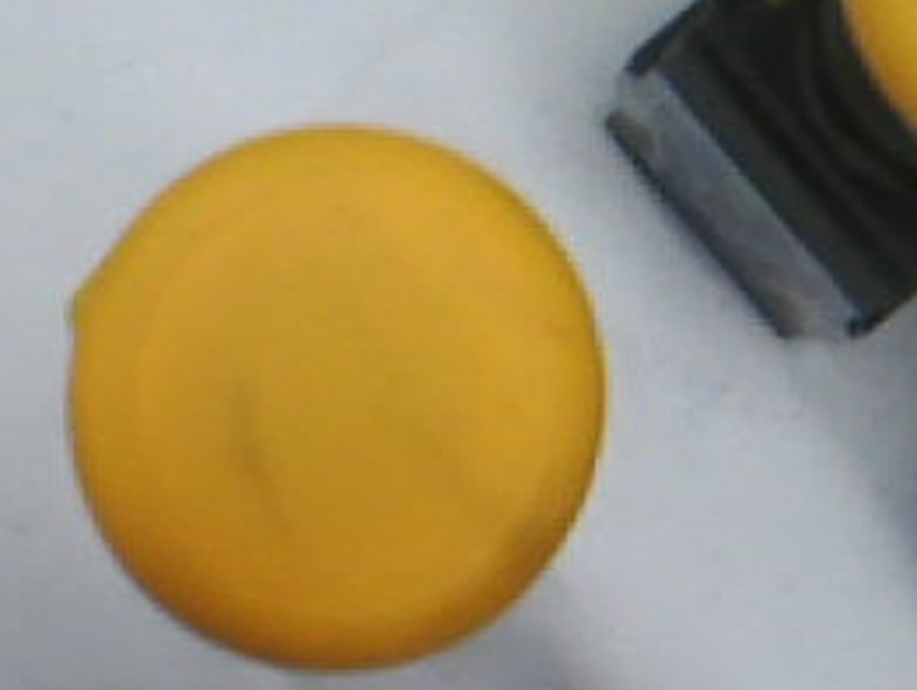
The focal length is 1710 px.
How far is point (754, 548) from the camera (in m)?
0.19
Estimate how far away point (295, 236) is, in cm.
12.0
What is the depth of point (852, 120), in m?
0.15
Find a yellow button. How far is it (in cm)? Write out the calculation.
Location: (337, 394)
Edges: (337, 131), (337, 667)
Apparent size = 667 − 131 = 536 px
Actual size ≈ 3.8 cm
Depth = focal length × actual size ÷ apparent size = 1710 × 3.8 ÷ 536 = 12.1 cm
